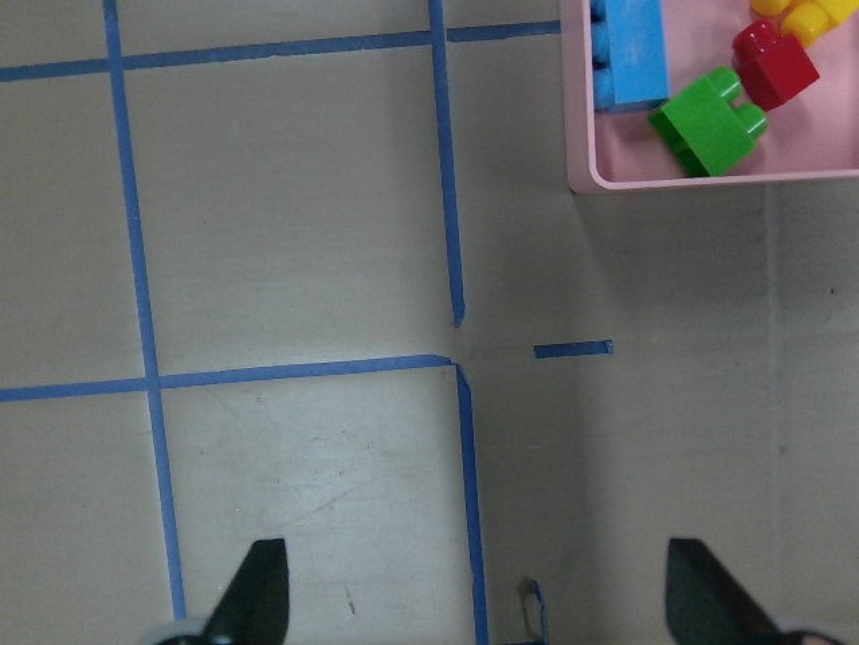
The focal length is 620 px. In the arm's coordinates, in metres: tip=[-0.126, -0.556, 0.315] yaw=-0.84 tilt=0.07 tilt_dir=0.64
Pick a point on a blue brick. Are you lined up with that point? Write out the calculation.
Blue brick: pixel (627, 34)
Where the gripper would land: (450, 382)
Gap right in the image ≈ 0.124 m
Gap up in the image ≈ 0.240 m
Image right, in the arm's axes = (cos(yaw), sin(yaw)) = (cos(-0.84), sin(-0.84)) = (0.667, -0.745)
Image up, in the arm's axes = (-sin(yaw), cos(yaw)) = (0.745, 0.667)
Move = gap right × image right + gap up × image up = 0.124 × (0.667, -0.745) + 0.240 × (0.745, 0.667) = (0.262, 0.068) m
Target = tip + move = (-0.126, -0.556) + (0.262, 0.068) = (0.136, -0.488) m
Length of the move = √(0.262² + 0.068²) = 0.271 m
Lined up (within 0.02 m)? 0.271 ≥ 0.02, so no
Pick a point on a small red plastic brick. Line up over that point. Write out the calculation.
Small red plastic brick: pixel (773, 66)
Where the gripper would land: (450, 382)
Gap right in the image ≈ 0.225 m
Gap up in the image ≈ 0.218 m
Image right, in the arm's axes = (cos(yaw), sin(yaw)) = (cos(-0.84), sin(-0.84)) = (0.667, -0.745)
Image up, in the arm's axes = (-sin(yaw), cos(yaw)) = (0.745, 0.667)
Move = gap right × image right + gap up × image up = 0.225 × (0.667, -0.745) + 0.218 × (0.745, 0.667) = (0.312, -0.022) m
Target = tip + move = (-0.126, -0.556) + (0.312, -0.022) = (0.186, -0.578) m
Length of the move = √(0.312² + (-0.022)²) = 0.313 m
Lined up to begin with (within 0.02 m)? 0.313 ≥ 0.02, so no
